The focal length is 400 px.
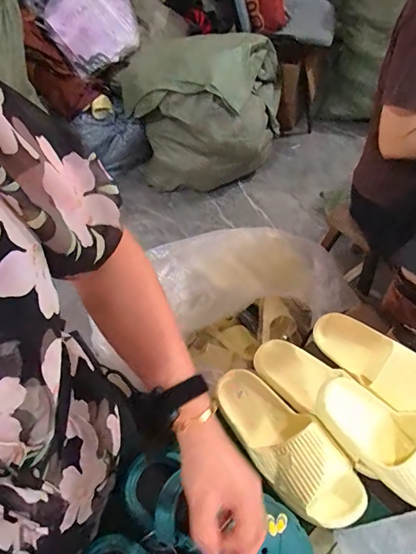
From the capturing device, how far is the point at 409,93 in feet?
2.682

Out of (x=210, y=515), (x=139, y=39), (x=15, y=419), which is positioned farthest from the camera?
(x=139, y=39)

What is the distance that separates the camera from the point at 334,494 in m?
0.533

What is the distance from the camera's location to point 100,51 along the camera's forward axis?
175.4 centimetres

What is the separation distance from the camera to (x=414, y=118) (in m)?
0.777

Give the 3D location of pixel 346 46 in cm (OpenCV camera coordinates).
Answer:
(78.3, -130.4, 223.9)

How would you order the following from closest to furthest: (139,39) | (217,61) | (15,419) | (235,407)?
(15,419) → (235,407) → (217,61) → (139,39)

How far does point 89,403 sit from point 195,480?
0.171 metres

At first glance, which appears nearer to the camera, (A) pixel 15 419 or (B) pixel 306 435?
(A) pixel 15 419

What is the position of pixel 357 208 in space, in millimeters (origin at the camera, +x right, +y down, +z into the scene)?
(407, -187, 1078)

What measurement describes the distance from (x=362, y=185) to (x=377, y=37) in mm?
1445

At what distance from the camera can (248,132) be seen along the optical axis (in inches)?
65.92

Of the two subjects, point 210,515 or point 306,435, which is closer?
point 210,515

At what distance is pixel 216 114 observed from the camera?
5.194 feet

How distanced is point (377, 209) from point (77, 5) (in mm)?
1591

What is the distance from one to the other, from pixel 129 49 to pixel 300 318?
4.907ft

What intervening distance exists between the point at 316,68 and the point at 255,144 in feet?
2.005

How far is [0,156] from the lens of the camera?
0.818ft

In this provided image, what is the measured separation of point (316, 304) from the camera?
103.6 centimetres

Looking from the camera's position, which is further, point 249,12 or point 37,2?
point 37,2

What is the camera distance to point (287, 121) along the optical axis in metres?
2.177

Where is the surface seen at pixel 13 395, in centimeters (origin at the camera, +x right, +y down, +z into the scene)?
(-12.8, 7.8, 25.9)

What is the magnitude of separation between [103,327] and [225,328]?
80.1 centimetres
